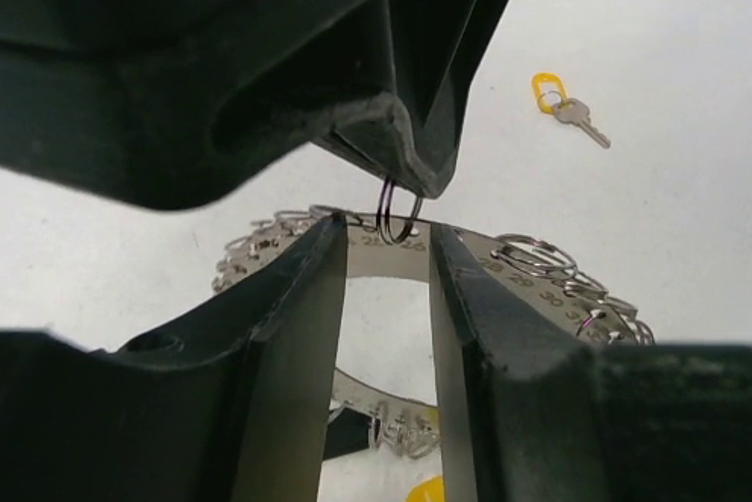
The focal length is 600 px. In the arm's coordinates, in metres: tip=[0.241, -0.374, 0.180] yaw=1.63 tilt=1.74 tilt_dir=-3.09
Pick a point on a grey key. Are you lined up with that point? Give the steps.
Grey key: at (570, 112)
Going straight down, the gripper lands at: (422, 491)
Error right in the picture ≈ 0.109 m
Error up in the picture ≈ 0.250 m
Picture right, in the arm's axes = (cos(yaw), sin(yaw)) = (cos(1.63), sin(1.63)) = (-0.059, 0.998)
Picture up, in the arm's axes = (-sin(yaw), cos(yaw)) = (-0.998, -0.059)
Move = error right × picture right + error up × picture up = 0.109 × (-0.059, 0.998) + 0.250 × (-0.998, -0.059) = (-0.256, 0.094) m
Goal = tip + move = (0.241, -0.374) + (-0.256, 0.094) = (-0.015, -0.280) m
Distance to move = √((-0.256)² + 0.094²) = 0.273 m
Lined up (within 0.02 m)? 0.273 ≥ 0.02, so no
